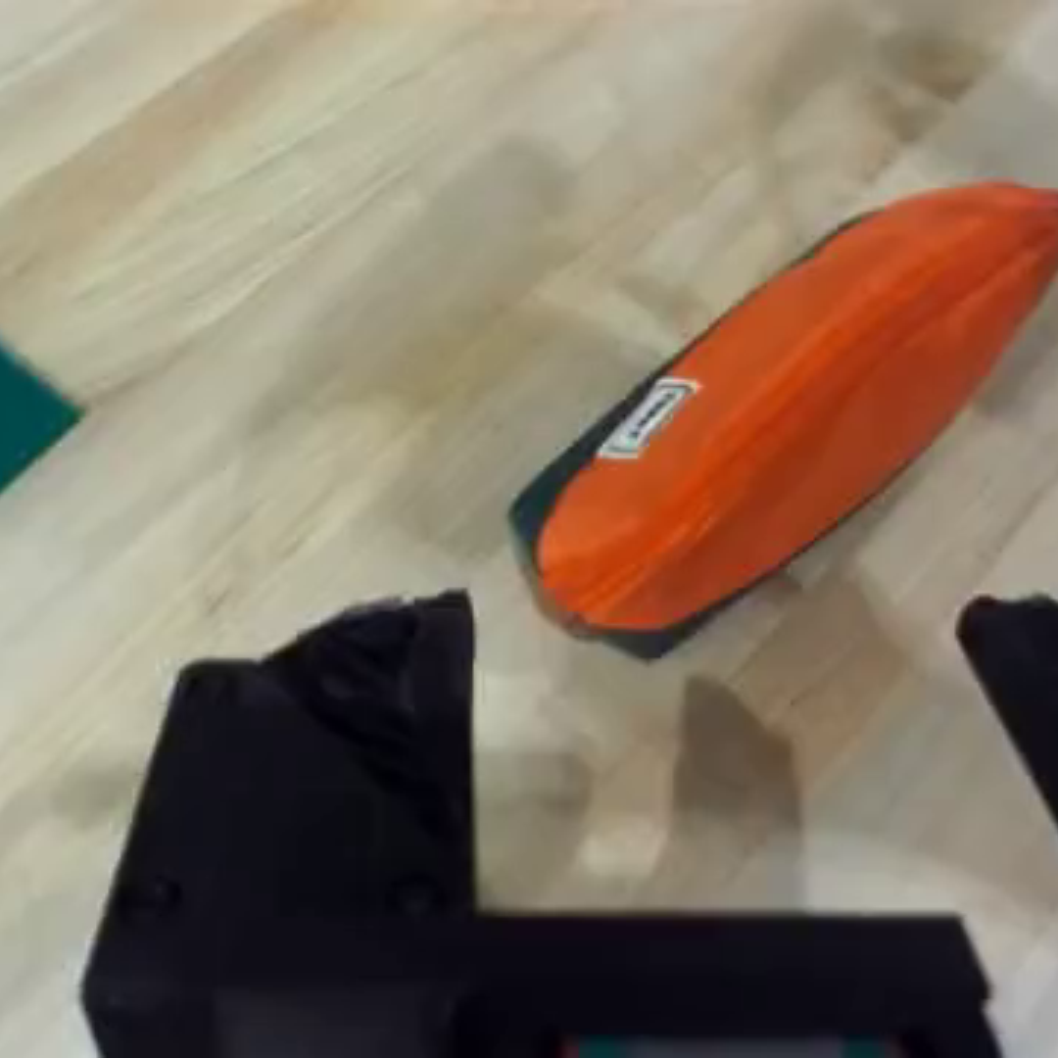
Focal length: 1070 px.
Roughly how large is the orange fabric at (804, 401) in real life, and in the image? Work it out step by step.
Real size ≈ 21.5 cm
Endpoints: (570, 614), (1036, 191)
Size in the image = √((1036 − 570)² + (614 − 191)²) = 629 px
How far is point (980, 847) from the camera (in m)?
0.38
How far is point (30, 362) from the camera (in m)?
0.39
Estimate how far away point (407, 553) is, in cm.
38.4
